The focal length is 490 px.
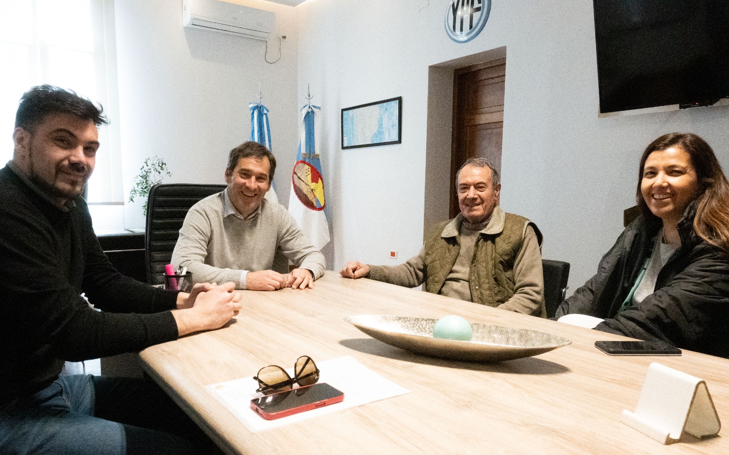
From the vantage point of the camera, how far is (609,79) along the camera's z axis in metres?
2.62

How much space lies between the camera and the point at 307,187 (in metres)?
4.83

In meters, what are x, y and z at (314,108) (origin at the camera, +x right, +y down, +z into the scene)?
(-0.50, -1.19, 4.91)

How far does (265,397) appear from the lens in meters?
0.85

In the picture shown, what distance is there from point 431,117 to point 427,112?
5cm

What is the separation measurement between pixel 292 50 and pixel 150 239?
132 inches

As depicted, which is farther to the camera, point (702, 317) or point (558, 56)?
point (558, 56)

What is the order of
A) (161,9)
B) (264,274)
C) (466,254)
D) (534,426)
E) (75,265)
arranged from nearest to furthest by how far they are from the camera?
(534,426)
(75,265)
(264,274)
(466,254)
(161,9)

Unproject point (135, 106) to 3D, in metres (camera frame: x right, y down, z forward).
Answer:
(-2.09, -1.10, 4.48)

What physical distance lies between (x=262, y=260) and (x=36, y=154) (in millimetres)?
1179

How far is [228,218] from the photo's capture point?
7.34 ft

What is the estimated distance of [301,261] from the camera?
2.31 metres

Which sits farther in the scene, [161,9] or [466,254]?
[161,9]

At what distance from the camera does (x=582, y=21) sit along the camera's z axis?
2.81 metres

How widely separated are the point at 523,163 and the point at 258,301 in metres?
2.19

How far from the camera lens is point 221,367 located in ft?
3.42

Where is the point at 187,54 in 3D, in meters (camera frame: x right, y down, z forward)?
(-1.69, -1.65, 4.69)

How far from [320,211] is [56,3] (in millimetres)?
2844

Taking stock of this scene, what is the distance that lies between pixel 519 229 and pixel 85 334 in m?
1.67

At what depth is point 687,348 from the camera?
4.94 feet

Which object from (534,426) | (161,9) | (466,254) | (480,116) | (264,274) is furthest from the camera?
(161,9)

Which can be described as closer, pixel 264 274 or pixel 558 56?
pixel 264 274

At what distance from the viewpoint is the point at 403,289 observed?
1.89 meters
